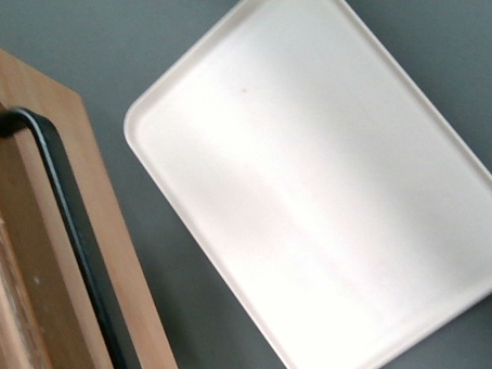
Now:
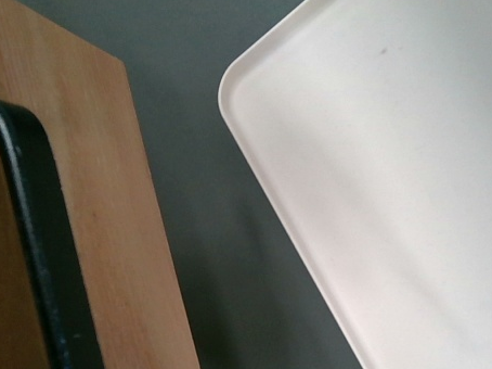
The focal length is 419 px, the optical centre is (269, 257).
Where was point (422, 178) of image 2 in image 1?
[281, 178]
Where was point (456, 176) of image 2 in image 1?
[304, 174]
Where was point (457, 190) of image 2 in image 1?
[306, 184]
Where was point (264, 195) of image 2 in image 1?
[169, 204]
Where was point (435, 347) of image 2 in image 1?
[307, 301]
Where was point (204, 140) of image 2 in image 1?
[117, 167]
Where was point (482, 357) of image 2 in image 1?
[339, 302]
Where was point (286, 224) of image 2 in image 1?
[188, 224]
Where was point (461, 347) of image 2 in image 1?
[324, 298]
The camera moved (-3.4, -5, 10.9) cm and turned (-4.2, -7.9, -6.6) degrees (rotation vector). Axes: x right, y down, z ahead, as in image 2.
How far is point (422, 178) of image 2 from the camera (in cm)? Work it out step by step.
Same point in image 1: (281, 178)
Lens distortion: small
With the camera's turn undone = (281, 178) rotated by (4.2, 7.9, 6.6) degrees = (351, 150)
Shift in x = 351 - 422 = -71 px
Pixels from centre = 351 - 269 = 82 px
Depth = (focal length × move right - pixels from centre × move ahead) / shift = (419 × (-3.4) - 82 × 10.9) / (-71) = (-1424.6 - 893.8) / (-71) = -2318.4 / (-71) = 32.7 cm
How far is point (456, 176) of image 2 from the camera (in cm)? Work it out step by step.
Same point in image 1: (304, 174)
Lens distortion: small
With the camera's turn undone = (304, 174) rotated by (4.2, 7.9, 6.6) degrees = (376, 147)
Shift in x = 376 - 456 = -80 px
Pixels from centre = 376 - 269 = 107 px
Depth = (focal length × move right - pixels from centre × move ahead) / shift = (419 × (-3.4) - 107 × 10.9) / (-80) = (-1424.6 - 1166.3) / (-80) = -2590.9 / (-80) = 32.4 cm
